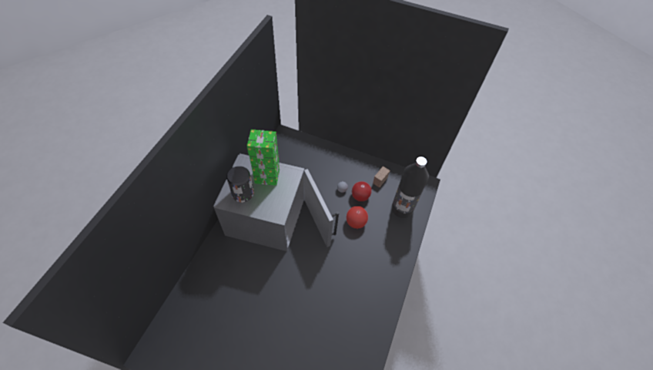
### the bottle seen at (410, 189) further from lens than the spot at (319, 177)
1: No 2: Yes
1

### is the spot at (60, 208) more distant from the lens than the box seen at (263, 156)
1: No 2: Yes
2

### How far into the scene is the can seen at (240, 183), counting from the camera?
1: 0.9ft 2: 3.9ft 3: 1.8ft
2

